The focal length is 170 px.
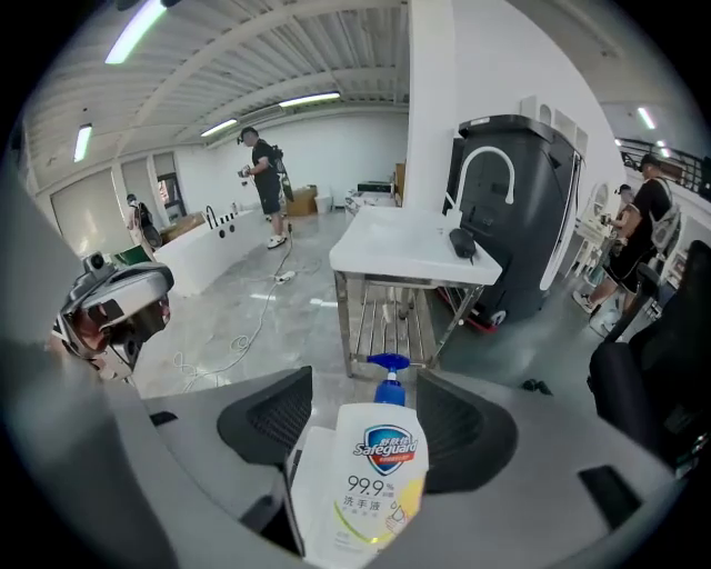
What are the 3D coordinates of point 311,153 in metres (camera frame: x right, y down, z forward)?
(-1.291, -3.725, 3.901)

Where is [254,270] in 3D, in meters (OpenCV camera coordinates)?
(-1.396, -0.219, 2.070)

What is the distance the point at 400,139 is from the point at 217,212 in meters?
6.345

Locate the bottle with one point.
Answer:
(371, 478)

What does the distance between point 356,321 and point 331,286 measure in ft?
1.857

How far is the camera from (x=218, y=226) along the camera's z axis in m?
1.893

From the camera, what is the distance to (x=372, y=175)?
4.109 metres

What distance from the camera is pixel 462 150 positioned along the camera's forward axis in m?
0.741

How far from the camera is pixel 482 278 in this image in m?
0.452

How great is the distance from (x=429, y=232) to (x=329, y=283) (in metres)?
1.291

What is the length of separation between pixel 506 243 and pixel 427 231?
41.2 centimetres

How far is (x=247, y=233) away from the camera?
252.8 cm

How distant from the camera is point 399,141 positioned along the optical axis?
11.282ft

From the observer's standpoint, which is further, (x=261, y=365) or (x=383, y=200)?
(x=383, y=200)

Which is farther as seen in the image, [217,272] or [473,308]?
[217,272]

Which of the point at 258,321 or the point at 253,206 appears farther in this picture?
the point at 253,206

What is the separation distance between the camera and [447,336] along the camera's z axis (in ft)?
2.144

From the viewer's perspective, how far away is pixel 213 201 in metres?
4.459
